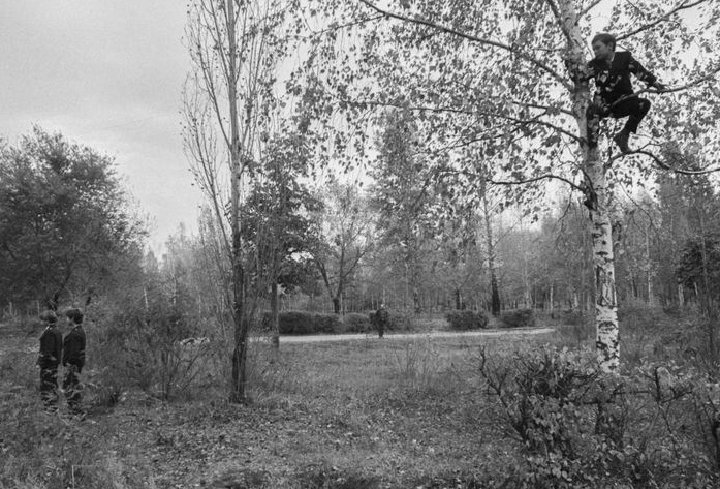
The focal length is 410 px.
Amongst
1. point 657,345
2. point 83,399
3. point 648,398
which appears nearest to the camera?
point 648,398

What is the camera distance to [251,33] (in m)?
7.60

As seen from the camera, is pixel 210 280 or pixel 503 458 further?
pixel 210 280

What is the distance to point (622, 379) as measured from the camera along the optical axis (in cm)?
414

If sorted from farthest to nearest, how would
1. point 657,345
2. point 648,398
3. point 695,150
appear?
point 657,345
point 695,150
point 648,398

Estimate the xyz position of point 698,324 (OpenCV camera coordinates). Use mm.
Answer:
(8071, 1875, 10563)

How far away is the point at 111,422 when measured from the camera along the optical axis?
609 centimetres

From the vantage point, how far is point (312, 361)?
44.3 feet

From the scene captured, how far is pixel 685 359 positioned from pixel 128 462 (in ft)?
33.7

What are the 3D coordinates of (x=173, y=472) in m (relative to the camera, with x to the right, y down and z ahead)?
(-2.21, 2.67, 4.83)

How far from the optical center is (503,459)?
450 cm

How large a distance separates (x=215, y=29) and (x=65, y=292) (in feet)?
55.0

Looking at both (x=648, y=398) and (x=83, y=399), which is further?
(x=83, y=399)

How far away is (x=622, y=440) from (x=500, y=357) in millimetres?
2200

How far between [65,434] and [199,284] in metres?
3.75

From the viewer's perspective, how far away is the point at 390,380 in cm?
989

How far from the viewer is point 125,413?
6.84 metres

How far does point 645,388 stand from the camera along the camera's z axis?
425 cm

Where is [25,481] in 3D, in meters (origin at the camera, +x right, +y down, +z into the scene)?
(-3.27, 2.30, 3.92)

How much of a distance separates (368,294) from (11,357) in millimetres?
40440

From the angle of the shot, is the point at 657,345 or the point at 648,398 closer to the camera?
the point at 648,398

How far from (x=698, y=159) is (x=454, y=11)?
452 cm

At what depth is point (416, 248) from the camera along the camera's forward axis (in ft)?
19.9
